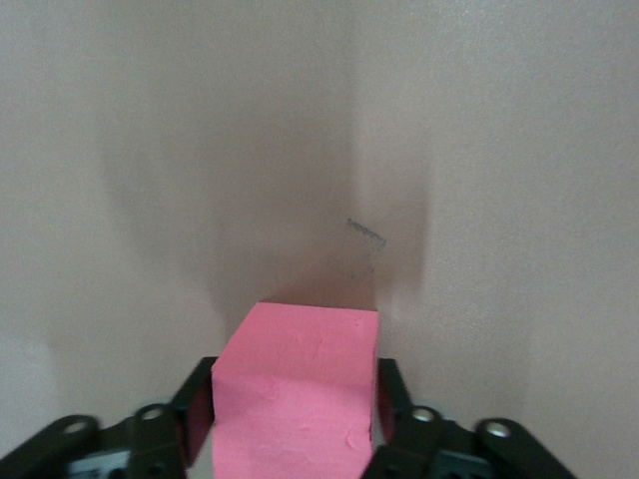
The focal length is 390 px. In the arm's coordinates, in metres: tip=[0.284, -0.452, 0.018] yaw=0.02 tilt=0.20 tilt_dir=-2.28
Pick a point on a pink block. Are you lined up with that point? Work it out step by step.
Pink block: at (294, 374)
Where the gripper would land: (298, 390)
Error right in the picture ≈ 0.005 m
Error up in the picture ≈ 0.025 m
Picture right, in the arm's axes = (cos(yaw), sin(yaw)) = (cos(0.02), sin(0.02)) = (1.000, 0.020)
Picture up, in the arm's axes = (-sin(yaw), cos(yaw)) = (-0.020, 1.000)
Move = error right * picture right + error up * picture up = 0.005 * (1.000, 0.020) + 0.025 * (-0.020, 1.000) = (0.005, 0.025) m
Target = tip + move = (0.284, -0.452) + (0.005, 0.025) = (0.289, -0.427) m
Distance to move = sqrt(0.005^2 + 0.025^2) = 0.025 m
Lined up (within 0.02 m)? 0.025 >= 0.02, so no
